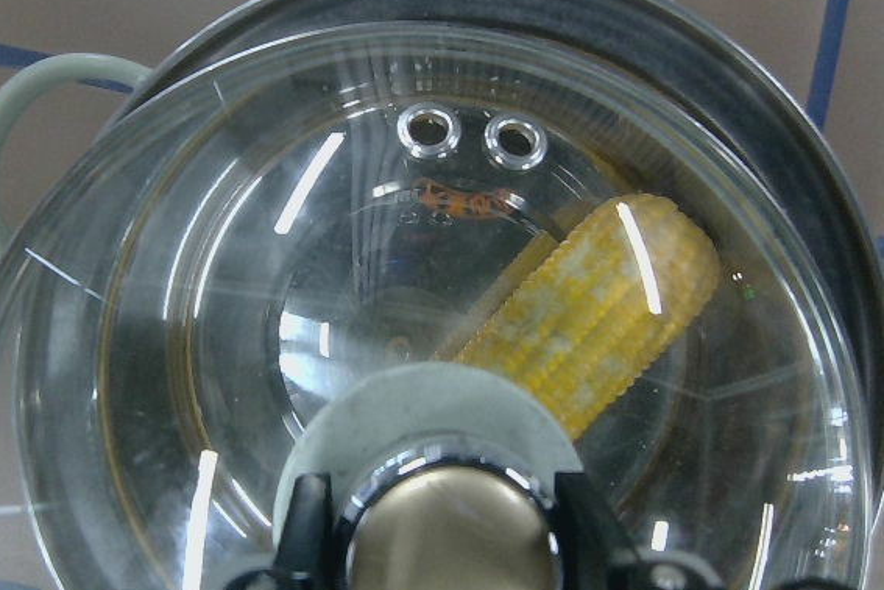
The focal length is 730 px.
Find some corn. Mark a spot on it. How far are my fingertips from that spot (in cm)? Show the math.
Where the fingertips would meet: pixel (441, 512), depth ~ 16.0 cm
Corn: pixel (615, 294), depth ~ 24.8 cm
Forward = object depth - fingertip depth = 24.8 - 16.0 = 8.8 cm
Right of the fingertips ~ 6.6 cm
Down from the fingertips ~ -4.3 cm
Distance = sqrt(forward**2 + right**2 + down**2) = sqrt(8.8**2 + 6.6**2 + (-4.3)**2) = 11.8 cm
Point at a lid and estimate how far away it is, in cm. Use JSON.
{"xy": [345, 203], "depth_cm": 25.8}
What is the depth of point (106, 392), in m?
0.23
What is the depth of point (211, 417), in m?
0.27
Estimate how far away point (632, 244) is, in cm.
24.7
